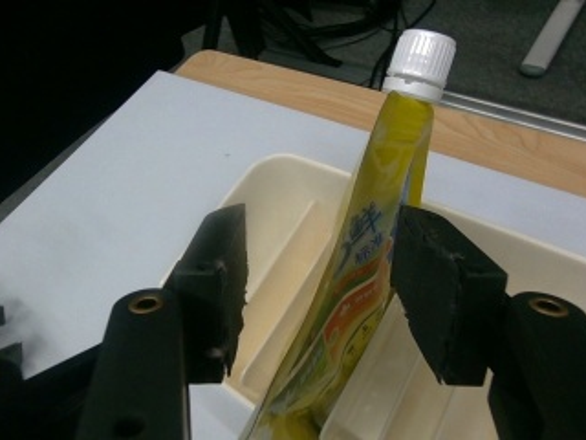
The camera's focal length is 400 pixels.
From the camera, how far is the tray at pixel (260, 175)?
Close to 27.7 cm.
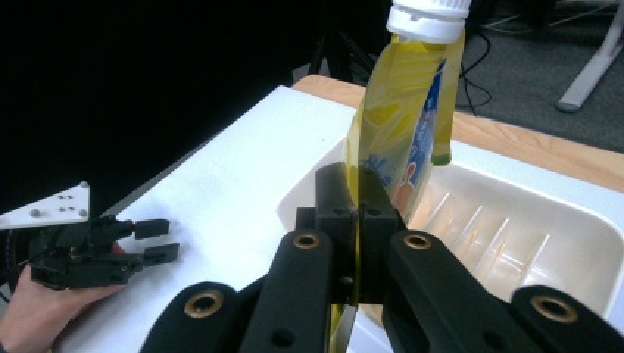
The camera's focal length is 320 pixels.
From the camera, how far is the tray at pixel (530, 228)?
Close to 25.9 cm.
